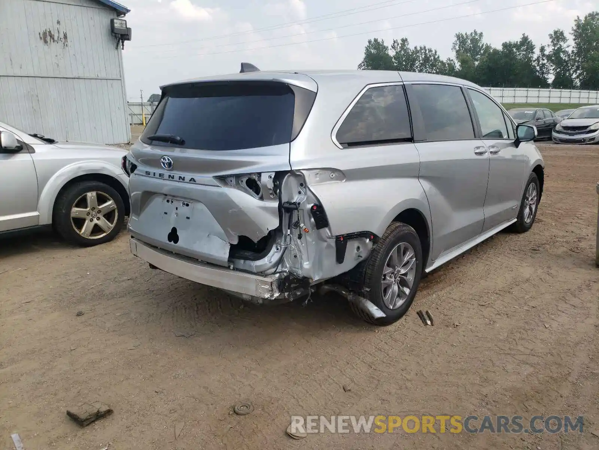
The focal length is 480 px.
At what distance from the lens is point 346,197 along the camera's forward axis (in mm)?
3086

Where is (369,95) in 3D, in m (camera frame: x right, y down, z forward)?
(0.52, -0.96, 3.54)

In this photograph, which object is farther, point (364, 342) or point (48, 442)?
point (364, 342)

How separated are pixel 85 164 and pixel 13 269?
144 centimetres

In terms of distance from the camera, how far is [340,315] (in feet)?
12.9

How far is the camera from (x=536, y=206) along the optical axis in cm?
638

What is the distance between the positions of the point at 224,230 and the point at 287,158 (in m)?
0.64

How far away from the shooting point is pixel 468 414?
107 inches

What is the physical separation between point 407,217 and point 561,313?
1.51m

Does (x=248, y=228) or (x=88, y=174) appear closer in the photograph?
(x=248, y=228)

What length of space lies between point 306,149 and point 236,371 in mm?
1527

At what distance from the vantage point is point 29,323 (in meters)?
3.91

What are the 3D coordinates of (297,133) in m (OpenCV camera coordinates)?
(-0.01, -0.57, 3.01)

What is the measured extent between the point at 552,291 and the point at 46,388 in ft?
13.6

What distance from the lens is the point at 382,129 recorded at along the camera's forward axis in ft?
11.8

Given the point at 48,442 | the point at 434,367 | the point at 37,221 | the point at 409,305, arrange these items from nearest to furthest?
the point at 48,442
the point at 434,367
the point at 409,305
the point at 37,221

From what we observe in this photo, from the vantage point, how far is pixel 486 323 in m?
3.77

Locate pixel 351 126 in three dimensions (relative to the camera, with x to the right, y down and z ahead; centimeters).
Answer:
(37, -69, 334)

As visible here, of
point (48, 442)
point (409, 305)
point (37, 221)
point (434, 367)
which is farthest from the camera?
point (37, 221)

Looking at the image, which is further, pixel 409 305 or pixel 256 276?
pixel 409 305

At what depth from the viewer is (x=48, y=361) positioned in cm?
333

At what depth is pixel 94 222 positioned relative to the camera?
19.2ft

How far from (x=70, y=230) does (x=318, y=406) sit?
13.5 ft
